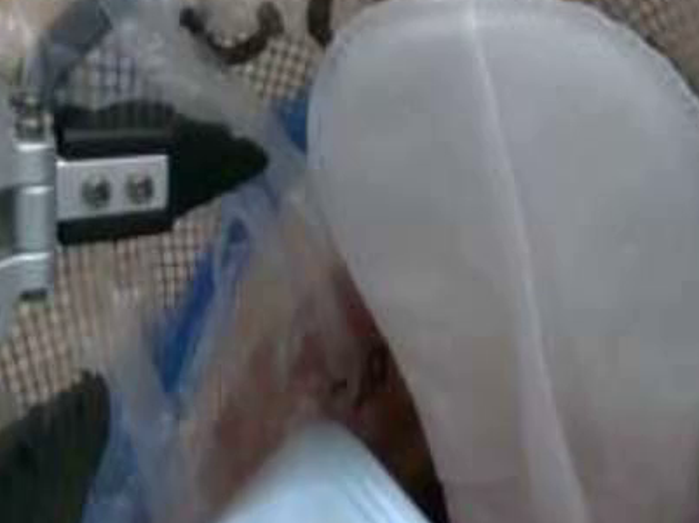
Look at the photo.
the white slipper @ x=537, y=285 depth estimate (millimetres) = 218
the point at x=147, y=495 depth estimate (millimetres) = 235
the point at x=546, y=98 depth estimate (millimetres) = 190
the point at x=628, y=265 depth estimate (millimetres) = 204
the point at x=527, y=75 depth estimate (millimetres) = 189
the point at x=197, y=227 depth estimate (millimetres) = 225
